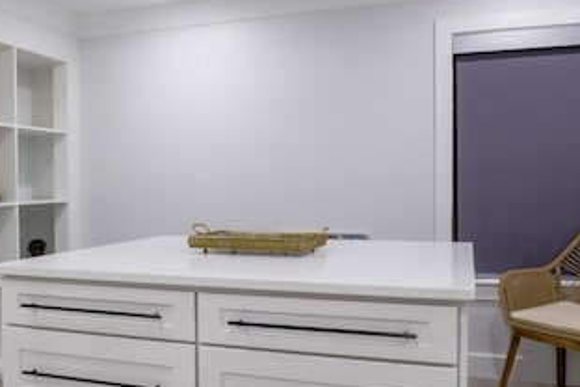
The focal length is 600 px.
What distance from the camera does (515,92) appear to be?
3495mm

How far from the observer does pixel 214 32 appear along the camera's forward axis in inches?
155

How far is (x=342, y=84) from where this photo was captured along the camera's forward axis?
370 centimetres

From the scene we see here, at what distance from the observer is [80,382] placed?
71.3 inches

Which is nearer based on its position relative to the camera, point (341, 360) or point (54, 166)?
point (341, 360)

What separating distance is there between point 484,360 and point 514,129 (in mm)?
1321

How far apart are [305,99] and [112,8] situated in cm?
151

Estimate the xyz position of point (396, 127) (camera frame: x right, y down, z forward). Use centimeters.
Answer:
(62, -39, 361)

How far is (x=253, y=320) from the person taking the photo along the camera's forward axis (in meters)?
1.66

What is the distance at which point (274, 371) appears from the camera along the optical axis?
5.37 ft

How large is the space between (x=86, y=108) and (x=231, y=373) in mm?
3076

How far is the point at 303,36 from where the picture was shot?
376 cm

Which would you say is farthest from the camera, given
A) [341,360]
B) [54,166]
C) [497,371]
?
[54,166]

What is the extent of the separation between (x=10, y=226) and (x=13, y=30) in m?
1.21

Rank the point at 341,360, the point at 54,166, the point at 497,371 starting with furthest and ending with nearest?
the point at 54,166 → the point at 497,371 → the point at 341,360

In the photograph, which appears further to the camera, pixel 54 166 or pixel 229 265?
pixel 54 166

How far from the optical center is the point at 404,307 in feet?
5.05

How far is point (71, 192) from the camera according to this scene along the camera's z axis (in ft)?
13.5

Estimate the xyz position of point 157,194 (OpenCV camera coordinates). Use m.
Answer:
(-0.93, 0.01, 4.09)

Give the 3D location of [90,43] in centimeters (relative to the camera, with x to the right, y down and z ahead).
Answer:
(-145, -108, 422)

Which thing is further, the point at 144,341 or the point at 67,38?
the point at 67,38

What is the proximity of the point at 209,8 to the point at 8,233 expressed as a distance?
1930 mm

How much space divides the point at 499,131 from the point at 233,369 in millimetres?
2436
